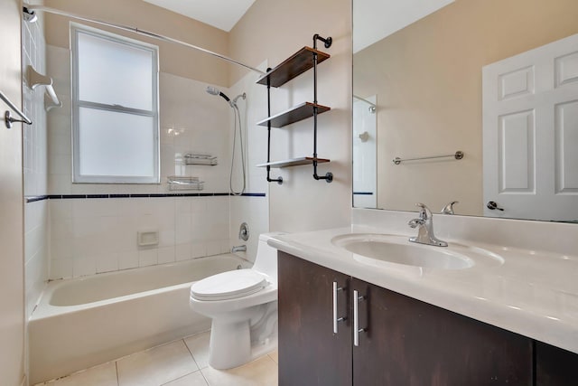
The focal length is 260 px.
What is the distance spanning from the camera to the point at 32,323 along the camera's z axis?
1.35 metres

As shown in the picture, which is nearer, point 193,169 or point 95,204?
point 95,204

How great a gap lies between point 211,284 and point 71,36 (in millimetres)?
2158

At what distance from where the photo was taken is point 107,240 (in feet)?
6.90

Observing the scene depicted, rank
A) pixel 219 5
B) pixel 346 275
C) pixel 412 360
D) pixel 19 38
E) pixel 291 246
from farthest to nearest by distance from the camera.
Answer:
pixel 219 5
pixel 19 38
pixel 291 246
pixel 346 275
pixel 412 360

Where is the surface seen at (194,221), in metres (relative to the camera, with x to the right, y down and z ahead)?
(-0.90, 0.27, 2.51)

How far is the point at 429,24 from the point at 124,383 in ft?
7.59

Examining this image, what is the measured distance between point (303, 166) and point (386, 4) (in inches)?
38.5

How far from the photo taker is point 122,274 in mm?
2113

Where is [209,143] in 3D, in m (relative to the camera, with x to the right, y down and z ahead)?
(-0.78, -0.49, 2.59)

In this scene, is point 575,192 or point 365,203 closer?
point 575,192

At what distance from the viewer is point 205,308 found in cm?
142

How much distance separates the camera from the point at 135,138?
2.28 metres

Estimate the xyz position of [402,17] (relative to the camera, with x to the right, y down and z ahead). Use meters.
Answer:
(0.54, -0.84, 1.26)

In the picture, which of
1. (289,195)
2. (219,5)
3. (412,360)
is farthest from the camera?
(219,5)

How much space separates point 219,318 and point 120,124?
181 cm

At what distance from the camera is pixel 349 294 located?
76 centimetres

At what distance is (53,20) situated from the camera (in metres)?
1.91

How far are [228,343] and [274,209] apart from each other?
3.09 ft

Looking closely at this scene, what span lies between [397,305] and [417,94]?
0.96m

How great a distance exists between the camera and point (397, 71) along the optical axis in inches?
50.3

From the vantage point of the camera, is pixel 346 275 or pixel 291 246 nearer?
pixel 346 275

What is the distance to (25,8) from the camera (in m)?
1.33
